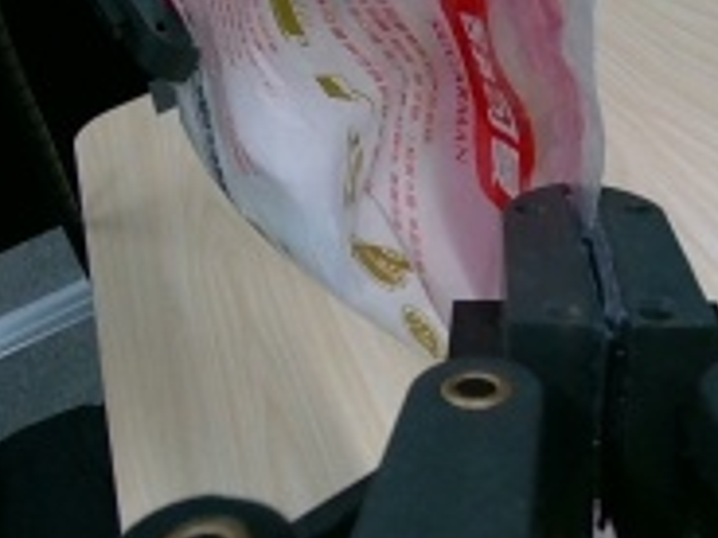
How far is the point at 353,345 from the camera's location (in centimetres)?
37.6

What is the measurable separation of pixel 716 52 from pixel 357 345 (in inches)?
9.83

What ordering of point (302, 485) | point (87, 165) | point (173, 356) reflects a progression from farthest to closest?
1. point (87, 165)
2. point (173, 356)
3. point (302, 485)

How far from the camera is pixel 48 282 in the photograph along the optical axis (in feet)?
4.93

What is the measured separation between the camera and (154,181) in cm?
52.2

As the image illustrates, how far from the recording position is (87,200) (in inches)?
20.85

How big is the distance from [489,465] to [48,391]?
137.4 centimetres

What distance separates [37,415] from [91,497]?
0.92 meters

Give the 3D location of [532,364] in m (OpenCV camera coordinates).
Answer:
(0.016, 0.009, 0.079)

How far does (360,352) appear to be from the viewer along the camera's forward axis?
37.1 centimetres

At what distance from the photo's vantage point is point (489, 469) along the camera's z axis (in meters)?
0.06

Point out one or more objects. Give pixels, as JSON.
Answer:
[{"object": "red-and-white plastic pouch", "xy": [380, 103]}]

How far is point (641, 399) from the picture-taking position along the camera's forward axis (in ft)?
0.25

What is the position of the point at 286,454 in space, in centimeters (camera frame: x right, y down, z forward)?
(-2.6, 7.2, 34.8)

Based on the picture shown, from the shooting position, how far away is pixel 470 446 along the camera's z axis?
6.5 centimetres

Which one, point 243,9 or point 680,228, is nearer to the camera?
point 243,9

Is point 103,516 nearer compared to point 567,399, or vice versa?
point 567,399

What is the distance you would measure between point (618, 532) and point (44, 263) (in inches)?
61.59
